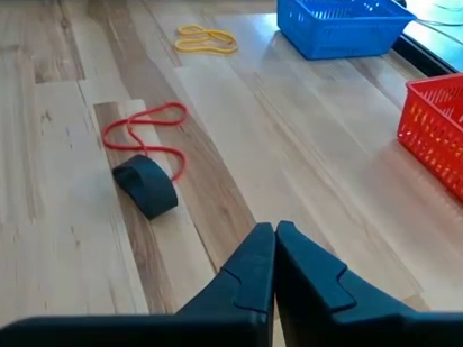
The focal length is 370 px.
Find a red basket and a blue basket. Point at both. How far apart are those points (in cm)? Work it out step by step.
Red basket: at (454, 125), depth ≈ 29.3 cm
Blue basket: at (342, 21), depth ≈ 41.0 cm
Gap across the image ≈ 14.6 cm
Depth gap = 41.0 - 29.3 = 11.7 cm
Straight-line distance = √(gap across the image² + depth gap²) = √(14.6² + 11.7²) = 18.7 cm
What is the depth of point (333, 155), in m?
0.331
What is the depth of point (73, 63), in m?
0.362
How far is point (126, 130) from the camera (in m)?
0.307
